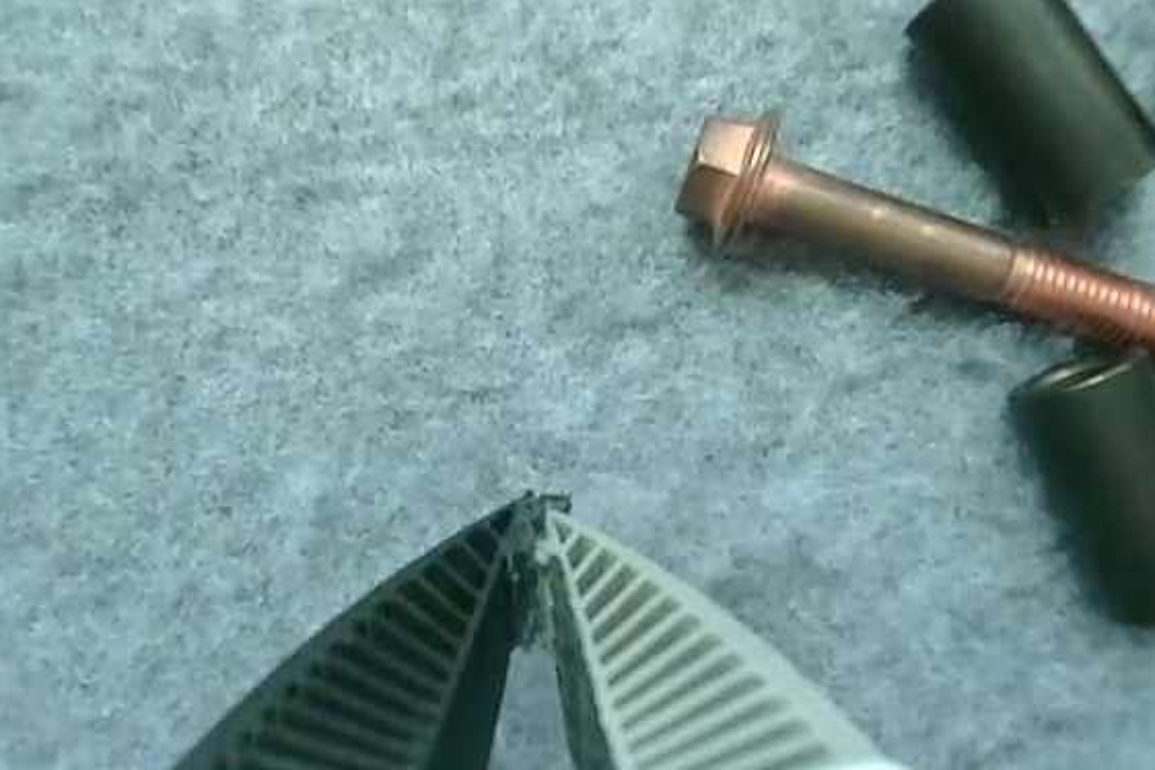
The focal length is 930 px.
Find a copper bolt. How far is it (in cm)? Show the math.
Location: (923, 237)
Endpoints: (689, 164), (1145, 282)
Size in the image = sqrt((1145 - 689)^2 + (282 - 164)^2) = 471 px
Physical size ≈ 6.6 cm
Depth = focal length * physical size / size in the image = 930 * 6.6 / 471 = 13.0 cm
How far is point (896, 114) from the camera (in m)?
0.139
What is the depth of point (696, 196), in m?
0.132
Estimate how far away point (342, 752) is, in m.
0.086
